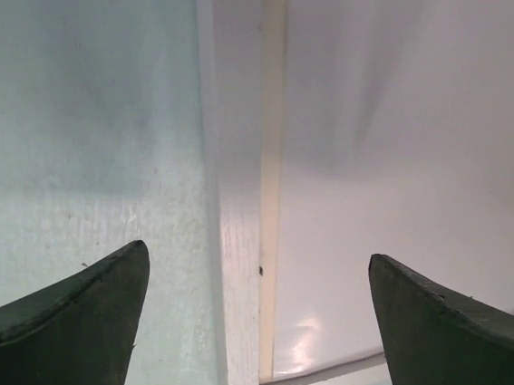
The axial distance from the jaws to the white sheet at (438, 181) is 0.069 meters.
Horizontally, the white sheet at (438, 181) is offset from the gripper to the right.
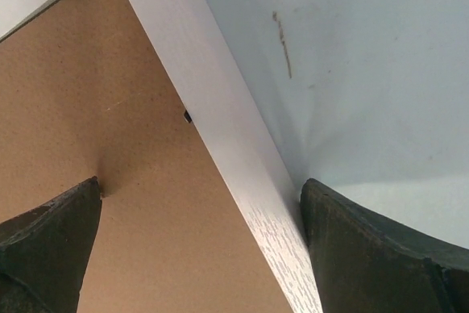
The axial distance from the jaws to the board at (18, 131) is 0.024 meters.
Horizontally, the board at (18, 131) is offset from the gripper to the left.
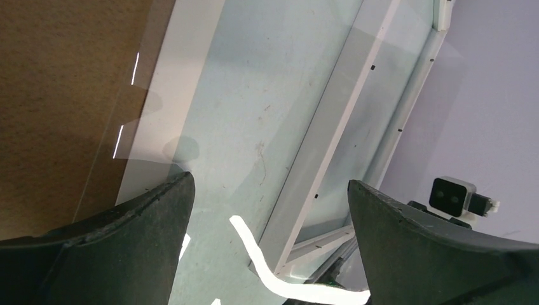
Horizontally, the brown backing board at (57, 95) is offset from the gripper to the left.
